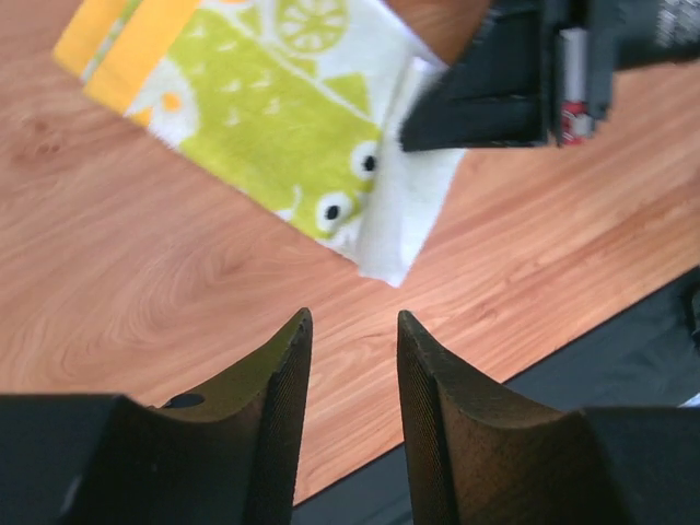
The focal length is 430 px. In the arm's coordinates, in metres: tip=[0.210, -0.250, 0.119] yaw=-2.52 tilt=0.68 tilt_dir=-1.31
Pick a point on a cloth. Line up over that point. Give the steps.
Cloth: pixel (286, 95)
Going straight down, the gripper lands at: (302, 255)
Error right in the image ~ -0.009 m
Error up in the image ~ 0.089 m
Image right, in the arm's axes = (cos(yaw), sin(yaw)) = (cos(-2.52), sin(-2.52)) = (-0.813, -0.582)
Image up, in the arm's axes = (-sin(yaw), cos(yaw)) = (0.582, -0.813)
Move = error right * image right + error up * image up = -0.009 * (-0.813, -0.582) + 0.089 * (0.582, -0.813) = (0.059, -0.067) m
Goal = tip + move = (0.210, -0.250) + (0.059, -0.067) = (0.269, -0.317) m
Distance to move = sqrt(0.059**2 + (-0.067)**2) = 0.089 m
Lined up to begin with (within 0.02 m)? 0.089 >= 0.02, so no
